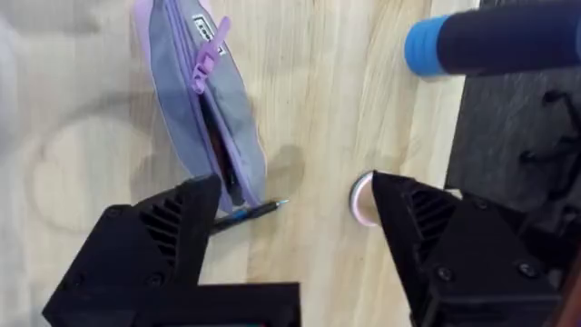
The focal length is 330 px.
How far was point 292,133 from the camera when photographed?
40.9 cm

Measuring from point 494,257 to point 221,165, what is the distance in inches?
8.48

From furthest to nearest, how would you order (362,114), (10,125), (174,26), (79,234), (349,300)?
(349,300), (362,114), (79,234), (10,125), (174,26)

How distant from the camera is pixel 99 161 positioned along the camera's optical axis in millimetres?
335

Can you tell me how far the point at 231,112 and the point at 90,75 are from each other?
0.500 ft

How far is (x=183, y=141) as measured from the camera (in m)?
0.300

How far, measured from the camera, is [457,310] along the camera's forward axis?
0.116 meters

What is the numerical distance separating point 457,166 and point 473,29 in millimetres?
1517

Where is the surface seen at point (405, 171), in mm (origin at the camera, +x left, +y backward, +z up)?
(-164, -492, -19)

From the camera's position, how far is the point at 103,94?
1.064ft

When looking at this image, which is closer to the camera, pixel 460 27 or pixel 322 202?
pixel 460 27

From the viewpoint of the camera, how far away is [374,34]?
0.423 meters

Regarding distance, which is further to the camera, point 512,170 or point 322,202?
point 512,170

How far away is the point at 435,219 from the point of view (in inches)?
6.14

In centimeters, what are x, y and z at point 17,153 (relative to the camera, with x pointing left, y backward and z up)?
(25.7, -30.8, 0.4)

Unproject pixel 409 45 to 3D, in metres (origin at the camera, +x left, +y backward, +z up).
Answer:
(-0.151, -0.436, 0.148)

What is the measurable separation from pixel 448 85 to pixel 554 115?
6.297 ft

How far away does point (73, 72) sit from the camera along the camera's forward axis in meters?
0.312

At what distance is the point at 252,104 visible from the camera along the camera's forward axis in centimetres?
38.2

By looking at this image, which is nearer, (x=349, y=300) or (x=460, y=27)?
(x=460, y=27)

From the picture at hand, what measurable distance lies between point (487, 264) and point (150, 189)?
0.328 meters

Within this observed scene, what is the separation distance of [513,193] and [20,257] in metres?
2.252

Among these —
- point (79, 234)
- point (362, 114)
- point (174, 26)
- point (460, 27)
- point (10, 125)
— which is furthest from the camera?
point (362, 114)
